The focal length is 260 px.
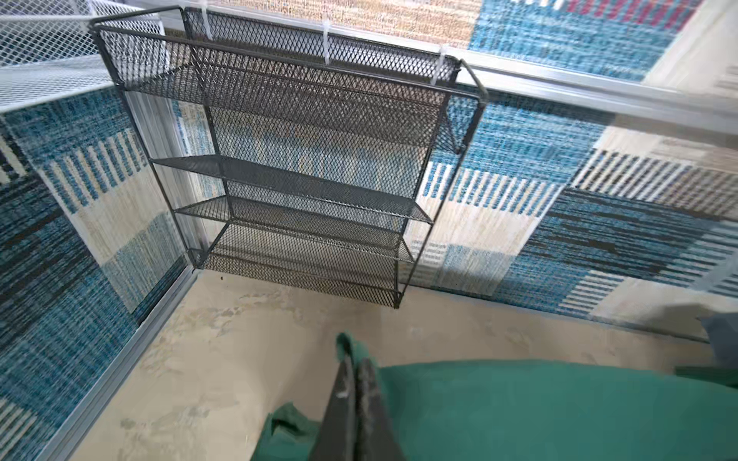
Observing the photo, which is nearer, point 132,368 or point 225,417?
point 225,417

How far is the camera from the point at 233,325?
0.428m

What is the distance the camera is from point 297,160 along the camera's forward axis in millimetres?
431

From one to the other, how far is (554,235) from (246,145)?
54.8 centimetres

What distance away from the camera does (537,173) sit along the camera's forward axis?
39.6 centimetres

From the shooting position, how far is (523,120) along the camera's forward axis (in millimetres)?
353

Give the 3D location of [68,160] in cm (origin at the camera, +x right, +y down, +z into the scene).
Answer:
(-34.0, -6.9, 30.5)

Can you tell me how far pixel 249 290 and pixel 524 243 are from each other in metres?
0.515

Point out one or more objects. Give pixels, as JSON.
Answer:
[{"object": "green t-shirt", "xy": [539, 407]}]

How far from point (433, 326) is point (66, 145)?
575mm

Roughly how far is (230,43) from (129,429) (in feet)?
1.502

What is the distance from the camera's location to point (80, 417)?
34.6cm

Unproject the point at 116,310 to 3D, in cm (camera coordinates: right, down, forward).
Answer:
(-37.4, 13.0, 40.6)

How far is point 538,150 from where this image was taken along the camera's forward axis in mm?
375

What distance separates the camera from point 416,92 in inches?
12.35

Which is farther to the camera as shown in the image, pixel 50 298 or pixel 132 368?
pixel 132 368

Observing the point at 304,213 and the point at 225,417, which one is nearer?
the point at 225,417

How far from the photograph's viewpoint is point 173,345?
15.51 inches
